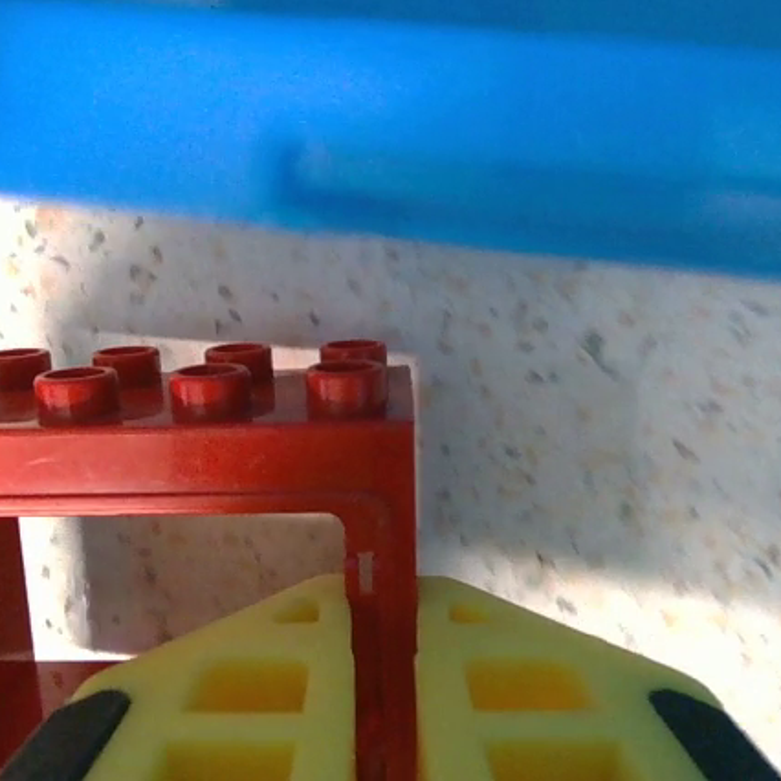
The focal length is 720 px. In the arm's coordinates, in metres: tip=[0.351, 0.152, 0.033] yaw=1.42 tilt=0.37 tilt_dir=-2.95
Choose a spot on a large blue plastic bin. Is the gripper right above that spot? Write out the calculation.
Large blue plastic bin: pixel (519, 105)
Spot straight below the gripper: (402, 549)
Offset right in the image ≈ 0.014 m
Offset up in the image ≈ 0.056 m
Image right, in the arm's axes = (cos(yaw), sin(yaw)) = (cos(1.42), sin(1.42)) = (0.150, 0.989)
Image up, in the arm's axes = (-sin(yaw), cos(yaw)) = (-0.989, 0.150)
Move = offset right × image right + offset up × image up = 0.014 × (0.150, 0.989) + 0.056 × (-0.989, 0.150) = (-0.053, 0.022) m
New position = tip + move = (0.351, 0.152) + (-0.053, 0.022) = (0.298, 0.174) m
Length of the move = √((-0.053)² + 0.022²) = 0.057 m
Lined up (within 0.02 m)? 0.057 ≥ 0.02, so no
